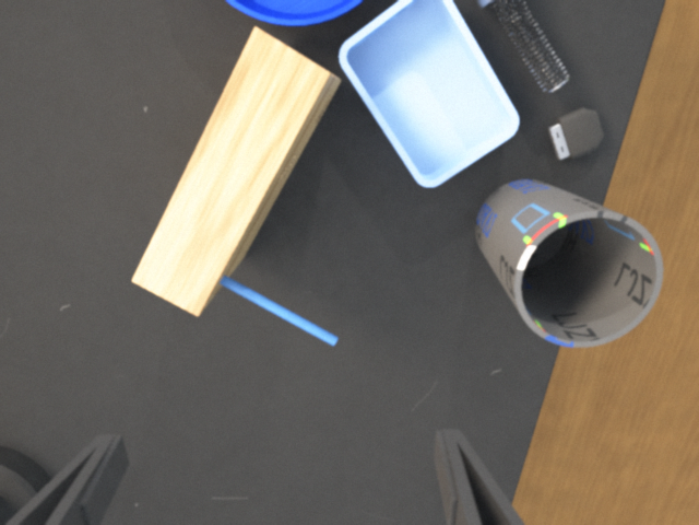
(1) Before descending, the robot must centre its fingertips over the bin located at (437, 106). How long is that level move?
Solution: roughly 9 centimetres
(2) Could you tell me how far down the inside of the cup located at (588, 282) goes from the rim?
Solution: roughly 10 centimetres
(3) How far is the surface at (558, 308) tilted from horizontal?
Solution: roughly 89°
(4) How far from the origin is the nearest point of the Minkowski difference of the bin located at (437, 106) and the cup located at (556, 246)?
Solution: roughly 3 centimetres
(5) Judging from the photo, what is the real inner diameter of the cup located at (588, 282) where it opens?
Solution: roughly 6 centimetres
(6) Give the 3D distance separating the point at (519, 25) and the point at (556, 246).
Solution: roughly 13 centimetres
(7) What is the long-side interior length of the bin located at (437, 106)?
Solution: roughly 9 centimetres
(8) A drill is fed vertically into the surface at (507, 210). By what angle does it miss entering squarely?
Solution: roughly 88°
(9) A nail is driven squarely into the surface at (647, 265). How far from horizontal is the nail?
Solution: roughly 1°
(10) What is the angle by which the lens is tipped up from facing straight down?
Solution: roughly 18°
